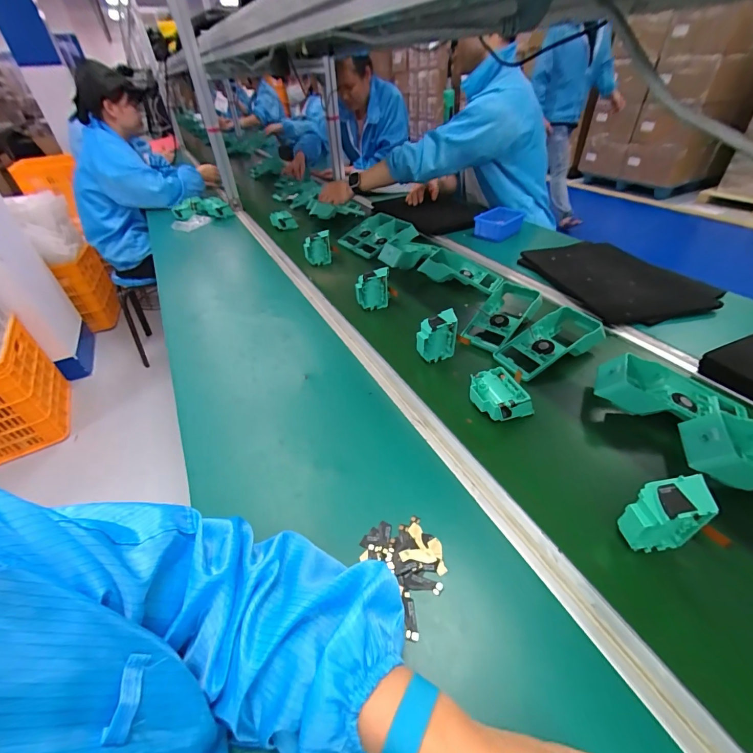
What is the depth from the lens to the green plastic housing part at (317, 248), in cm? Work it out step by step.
Edges: (318, 232), (318, 266)
True size across the view ≈ 9.0 cm
Size in pixels = 266 - 232 = 34 px
Focal length ≈ 360 px
Distance from the camera = focal length × true size / size in pixels = 360 × 9.0 / 34 = 95.3 cm
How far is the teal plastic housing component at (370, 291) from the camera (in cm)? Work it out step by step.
Edges: (372, 270), (372, 310)
True size across the view ≈ 8.5 cm
Size in pixels = 310 - 270 = 40 px
Distance from the camera = focal length × true size / size in pixels = 360 × 8.5 / 40 = 76.5 cm
